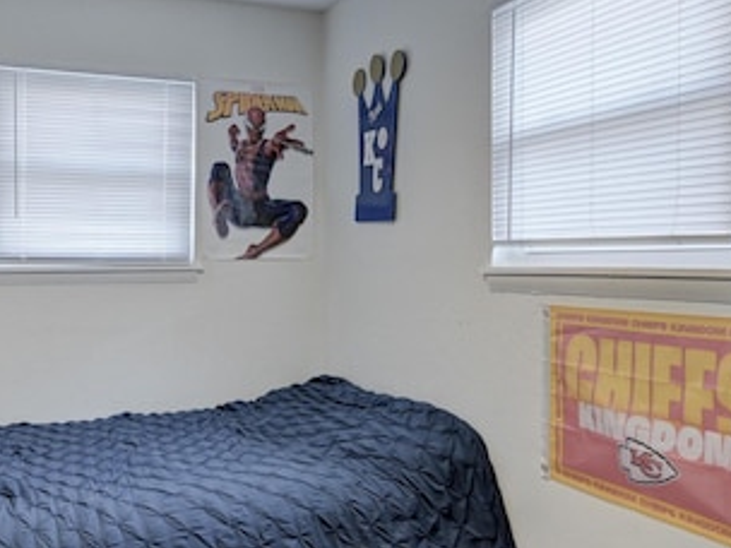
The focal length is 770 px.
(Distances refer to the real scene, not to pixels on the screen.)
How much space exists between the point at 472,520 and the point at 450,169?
1209 mm

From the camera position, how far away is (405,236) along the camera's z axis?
3138 millimetres

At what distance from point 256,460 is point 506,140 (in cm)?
134

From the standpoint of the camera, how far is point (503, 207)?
2.58 meters

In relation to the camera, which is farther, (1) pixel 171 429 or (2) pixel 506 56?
(1) pixel 171 429

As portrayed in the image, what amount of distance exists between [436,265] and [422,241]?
0.47 feet

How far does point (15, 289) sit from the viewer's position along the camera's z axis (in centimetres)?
322

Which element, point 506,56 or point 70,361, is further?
point 70,361

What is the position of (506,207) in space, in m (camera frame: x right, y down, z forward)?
(0.44, -0.21, 2.57)

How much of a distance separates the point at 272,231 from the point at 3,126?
131cm

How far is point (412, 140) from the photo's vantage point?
3.08m

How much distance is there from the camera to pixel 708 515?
190 cm

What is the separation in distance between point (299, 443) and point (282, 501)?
521 mm

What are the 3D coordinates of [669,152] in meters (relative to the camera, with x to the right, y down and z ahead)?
(0.75, -0.30, 2.03)

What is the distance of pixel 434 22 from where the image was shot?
295 centimetres

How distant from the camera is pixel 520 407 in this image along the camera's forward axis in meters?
2.47

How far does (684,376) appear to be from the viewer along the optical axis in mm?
1957

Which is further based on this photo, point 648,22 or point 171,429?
point 171,429

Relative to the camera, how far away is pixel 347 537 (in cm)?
230

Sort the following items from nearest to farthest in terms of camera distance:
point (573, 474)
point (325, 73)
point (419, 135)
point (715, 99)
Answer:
1. point (715, 99)
2. point (573, 474)
3. point (419, 135)
4. point (325, 73)

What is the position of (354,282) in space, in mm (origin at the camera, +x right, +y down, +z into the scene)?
(-60, 39, 3554)

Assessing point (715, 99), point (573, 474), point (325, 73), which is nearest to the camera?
point (715, 99)

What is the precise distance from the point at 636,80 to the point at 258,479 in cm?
157
